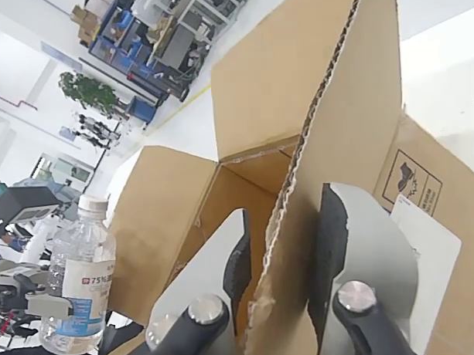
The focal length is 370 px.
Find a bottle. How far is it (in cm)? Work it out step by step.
Pixel: (83, 248)
Endpoints: (49, 271), (110, 279)
Span in pixels = √((110 - 49)² + (279 - 271)²) = 62 px
Real span ≈ 6.6 cm
Depth = focal length × real span / span in pixels = 370 × 6.6 / 62 = 39.4 cm
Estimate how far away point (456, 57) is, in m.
0.44
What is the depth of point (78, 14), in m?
4.64
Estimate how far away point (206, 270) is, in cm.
9.9
